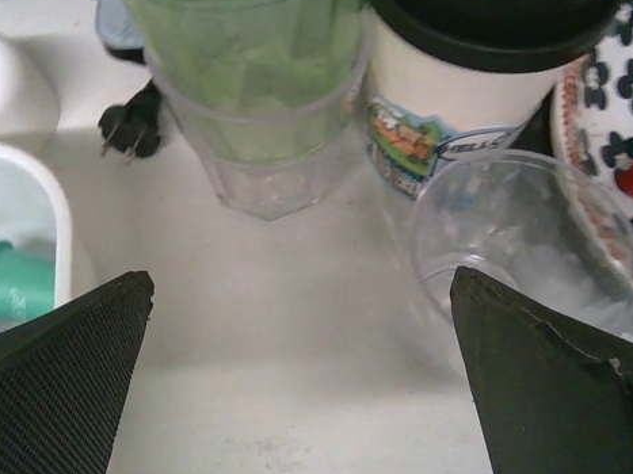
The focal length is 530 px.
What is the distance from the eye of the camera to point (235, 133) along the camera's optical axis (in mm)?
186

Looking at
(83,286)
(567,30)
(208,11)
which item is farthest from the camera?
(83,286)

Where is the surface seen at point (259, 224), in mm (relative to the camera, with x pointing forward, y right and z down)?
(255, -27, -6)

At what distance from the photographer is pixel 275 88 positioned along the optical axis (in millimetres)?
166

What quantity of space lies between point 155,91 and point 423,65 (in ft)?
0.503

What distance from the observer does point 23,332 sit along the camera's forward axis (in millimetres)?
99

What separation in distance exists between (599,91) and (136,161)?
22.0 centimetres

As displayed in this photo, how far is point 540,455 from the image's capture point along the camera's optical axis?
0.098m

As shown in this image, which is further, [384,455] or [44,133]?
[44,133]

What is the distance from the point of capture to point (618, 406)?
0.073m

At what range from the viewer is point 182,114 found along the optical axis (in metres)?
0.189

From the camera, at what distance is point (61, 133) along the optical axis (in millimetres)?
275

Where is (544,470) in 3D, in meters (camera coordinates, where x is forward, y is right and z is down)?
(0.097, 0.041, 0.042)

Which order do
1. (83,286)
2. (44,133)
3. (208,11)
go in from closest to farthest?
(208,11)
(83,286)
(44,133)

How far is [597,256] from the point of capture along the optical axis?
0.192 meters

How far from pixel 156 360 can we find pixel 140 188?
8.7 cm

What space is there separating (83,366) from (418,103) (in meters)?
0.147

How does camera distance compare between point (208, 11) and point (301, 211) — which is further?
point (301, 211)

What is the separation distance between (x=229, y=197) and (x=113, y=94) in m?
0.102

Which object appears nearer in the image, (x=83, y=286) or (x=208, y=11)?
(x=208, y=11)

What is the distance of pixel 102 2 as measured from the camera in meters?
0.251

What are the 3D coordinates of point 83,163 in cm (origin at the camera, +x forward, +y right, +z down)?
(26.8, -12.0, -3.8)

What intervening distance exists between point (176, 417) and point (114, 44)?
0.559 ft
